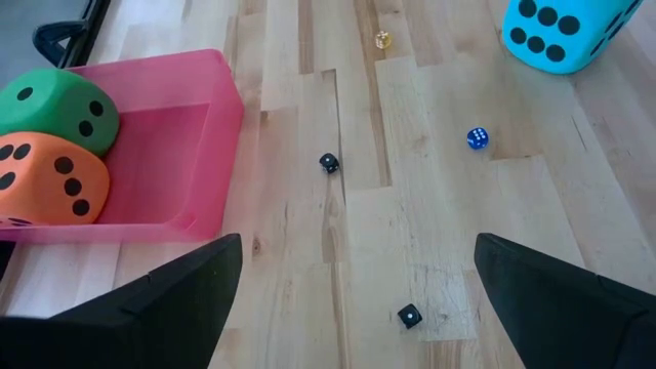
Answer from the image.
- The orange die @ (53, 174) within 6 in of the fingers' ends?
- no
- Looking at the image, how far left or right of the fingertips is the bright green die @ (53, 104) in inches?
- left 11.1 in
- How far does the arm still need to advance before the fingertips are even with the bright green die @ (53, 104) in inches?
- 9.2 in
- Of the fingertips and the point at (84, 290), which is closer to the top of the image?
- the fingertips
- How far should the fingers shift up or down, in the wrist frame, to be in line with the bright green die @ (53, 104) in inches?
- up 0.9 in
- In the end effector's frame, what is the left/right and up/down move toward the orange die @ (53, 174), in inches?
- left 10.3 in; down 1.4 in
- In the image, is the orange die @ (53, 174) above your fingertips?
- yes
